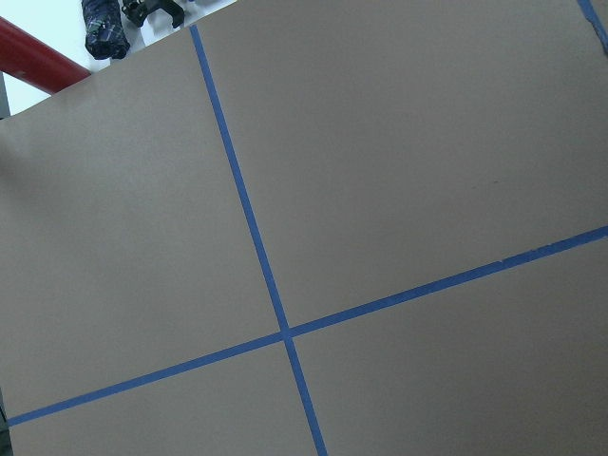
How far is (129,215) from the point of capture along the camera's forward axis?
546 millimetres

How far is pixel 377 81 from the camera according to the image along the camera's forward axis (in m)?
0.48

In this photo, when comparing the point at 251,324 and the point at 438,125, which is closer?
the point at 438,125

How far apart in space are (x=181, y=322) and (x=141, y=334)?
56 mm

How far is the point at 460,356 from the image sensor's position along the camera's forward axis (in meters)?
0.43

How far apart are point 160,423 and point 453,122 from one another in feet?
1.53

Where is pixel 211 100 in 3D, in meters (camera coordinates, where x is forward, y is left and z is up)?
(0.532, 0.112, 0.157)

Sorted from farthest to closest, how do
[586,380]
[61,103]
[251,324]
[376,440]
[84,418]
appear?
[61,103]
[84,418]
[251,324]
[376,440]
[586,380]

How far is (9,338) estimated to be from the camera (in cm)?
57.5

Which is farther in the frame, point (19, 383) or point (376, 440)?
point (19, 383)

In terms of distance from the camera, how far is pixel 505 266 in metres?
0.43

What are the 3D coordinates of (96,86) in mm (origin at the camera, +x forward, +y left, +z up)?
(578, 273, 188)

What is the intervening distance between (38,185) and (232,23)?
332mm

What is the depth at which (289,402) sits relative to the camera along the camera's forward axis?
1.550ft

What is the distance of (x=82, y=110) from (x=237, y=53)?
0.23 metres

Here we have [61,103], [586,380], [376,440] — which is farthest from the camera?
[61,103]

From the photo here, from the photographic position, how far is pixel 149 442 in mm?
511

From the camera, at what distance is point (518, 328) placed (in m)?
0.42

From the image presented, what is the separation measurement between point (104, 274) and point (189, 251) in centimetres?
12.0

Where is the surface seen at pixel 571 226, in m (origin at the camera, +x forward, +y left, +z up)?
(0.418, -0.253, 0.004)

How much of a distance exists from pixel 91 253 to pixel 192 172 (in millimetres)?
168

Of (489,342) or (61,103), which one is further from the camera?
(61,103)

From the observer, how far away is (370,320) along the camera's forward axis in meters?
0.46
